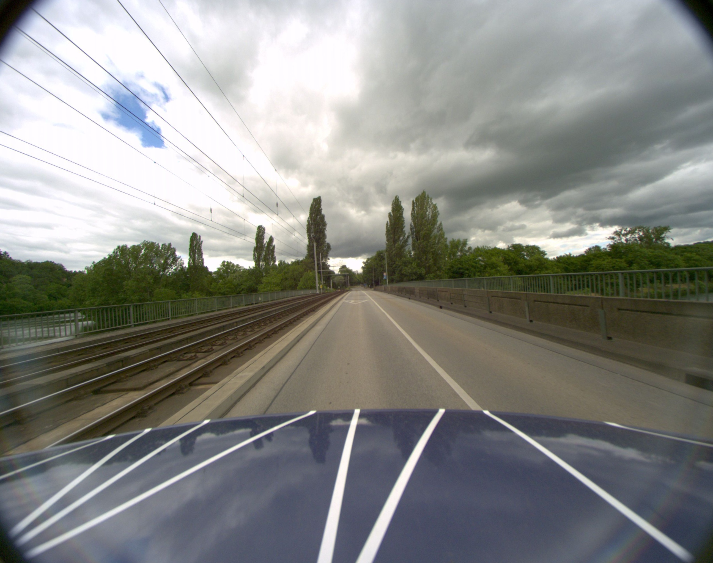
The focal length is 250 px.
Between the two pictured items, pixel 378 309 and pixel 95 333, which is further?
pixel 378 309

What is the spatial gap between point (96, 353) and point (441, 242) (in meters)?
68.8

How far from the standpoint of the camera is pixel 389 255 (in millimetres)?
74379

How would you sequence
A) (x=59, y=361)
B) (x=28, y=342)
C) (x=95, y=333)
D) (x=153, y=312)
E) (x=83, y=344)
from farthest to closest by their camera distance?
(x=153, y=312)
(x=95, y=333)
(x=83, y=344)
(x=28, y=342)
(x=59, y=361)

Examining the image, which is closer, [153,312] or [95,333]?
[95,333]

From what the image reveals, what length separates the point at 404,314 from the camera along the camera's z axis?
493 inches

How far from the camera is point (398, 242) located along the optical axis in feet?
242

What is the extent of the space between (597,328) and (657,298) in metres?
3.03

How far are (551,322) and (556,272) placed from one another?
92761mm

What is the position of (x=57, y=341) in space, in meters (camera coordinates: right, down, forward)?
(-9.41, 1.78, 7.85)

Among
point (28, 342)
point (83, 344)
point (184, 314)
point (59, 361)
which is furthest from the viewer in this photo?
point (184, 314)

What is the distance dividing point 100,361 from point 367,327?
7.20m

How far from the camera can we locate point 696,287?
17.7 feet

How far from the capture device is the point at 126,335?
9.55 metres

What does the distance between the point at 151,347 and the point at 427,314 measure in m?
10.6

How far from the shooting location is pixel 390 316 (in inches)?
480

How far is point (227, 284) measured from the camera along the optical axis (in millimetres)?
76409

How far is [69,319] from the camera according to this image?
27.1 ft

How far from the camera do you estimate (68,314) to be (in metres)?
8.22

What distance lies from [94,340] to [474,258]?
279 feet

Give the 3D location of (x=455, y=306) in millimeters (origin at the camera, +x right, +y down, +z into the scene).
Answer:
(4897, 1131, 12569)

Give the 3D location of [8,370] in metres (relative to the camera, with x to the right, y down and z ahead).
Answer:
(-8.25, 2.02, 5.91)

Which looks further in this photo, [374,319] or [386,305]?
[386,305]
